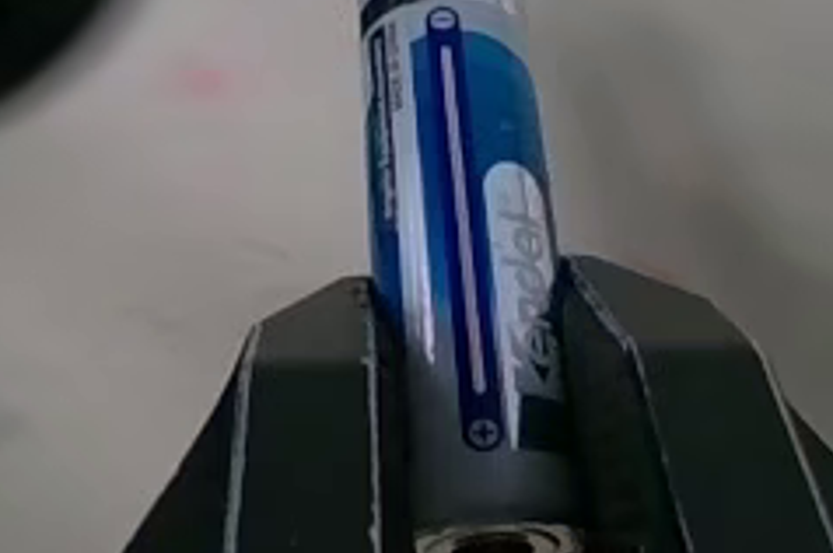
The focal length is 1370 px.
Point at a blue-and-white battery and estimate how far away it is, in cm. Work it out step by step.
Location: (460, 183)
Endpoints: (376, 270), (554, 257)
Size in pixels = √((554 - 376)² + (270 - 257)²) = 178 px
Physical size ≈ 1.3 cm
Distance = focal length × physical size / size in pixels = 1370 × 1.3 / 178 = 10.0 cm
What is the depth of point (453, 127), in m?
0.102
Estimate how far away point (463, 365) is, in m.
0.089
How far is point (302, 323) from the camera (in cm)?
9.2
